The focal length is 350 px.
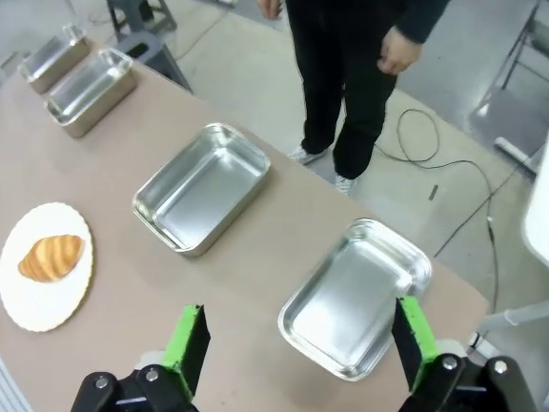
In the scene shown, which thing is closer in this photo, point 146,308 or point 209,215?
point 146,308

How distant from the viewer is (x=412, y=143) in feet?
5.188

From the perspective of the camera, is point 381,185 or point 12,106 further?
point 381,185

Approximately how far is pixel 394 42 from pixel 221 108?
1.261m

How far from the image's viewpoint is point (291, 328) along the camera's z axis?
0.417 m

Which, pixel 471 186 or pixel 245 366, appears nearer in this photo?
pixel 245 366

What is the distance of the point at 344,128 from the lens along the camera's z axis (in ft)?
3.919

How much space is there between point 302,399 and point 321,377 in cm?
3.8

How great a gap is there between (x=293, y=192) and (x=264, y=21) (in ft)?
6.456

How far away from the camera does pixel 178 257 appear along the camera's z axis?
0.484 metres

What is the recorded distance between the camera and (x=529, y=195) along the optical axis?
1420 mm

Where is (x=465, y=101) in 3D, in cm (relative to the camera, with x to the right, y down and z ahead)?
(107.9, -60.0, 168.0)

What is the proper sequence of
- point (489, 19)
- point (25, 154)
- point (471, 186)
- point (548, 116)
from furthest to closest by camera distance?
point (489, 19) → point (548, 116) → point (471, 186) → point (25, 154)

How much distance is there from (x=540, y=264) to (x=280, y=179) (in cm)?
150.2

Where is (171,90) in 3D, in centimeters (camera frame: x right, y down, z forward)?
(-20.0, -22.4, 61.8)

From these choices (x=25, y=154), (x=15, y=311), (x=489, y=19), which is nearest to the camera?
(x=15, y=311)

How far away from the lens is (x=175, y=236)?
495mm

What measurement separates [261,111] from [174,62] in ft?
1.704

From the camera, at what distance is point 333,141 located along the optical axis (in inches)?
57.62

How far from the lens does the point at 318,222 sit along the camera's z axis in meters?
0.489

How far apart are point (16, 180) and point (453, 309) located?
0.824m

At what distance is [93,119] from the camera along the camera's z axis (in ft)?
1.923

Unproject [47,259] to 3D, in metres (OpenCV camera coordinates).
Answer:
(-0.351, 0.080, 0.444)
